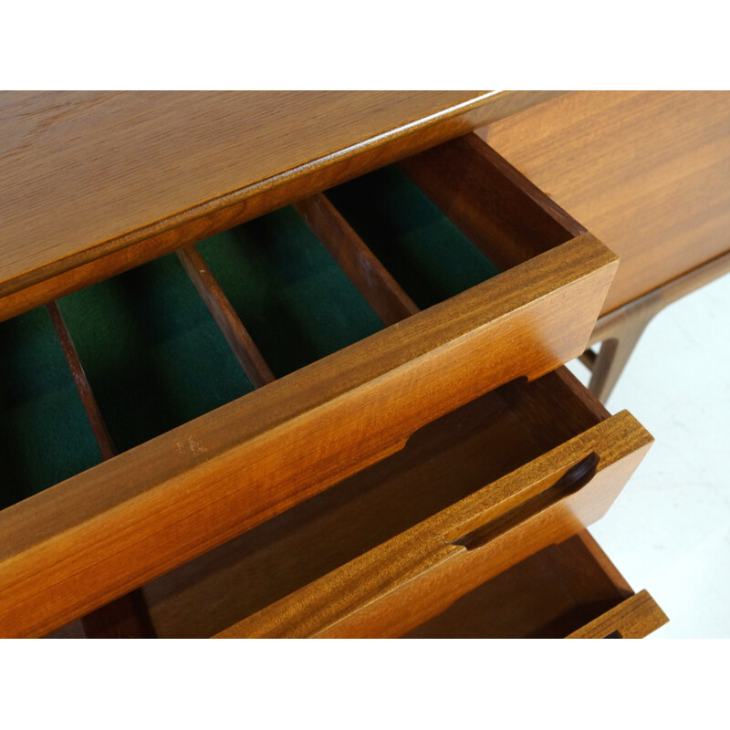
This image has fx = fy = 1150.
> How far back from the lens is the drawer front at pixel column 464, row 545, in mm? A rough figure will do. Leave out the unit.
783
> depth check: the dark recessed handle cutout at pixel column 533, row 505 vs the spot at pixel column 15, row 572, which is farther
dark recessed handle cutout at pixel column 533, row 505
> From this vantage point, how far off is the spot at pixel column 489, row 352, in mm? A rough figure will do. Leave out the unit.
755
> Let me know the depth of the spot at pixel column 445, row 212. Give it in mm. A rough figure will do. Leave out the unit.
915
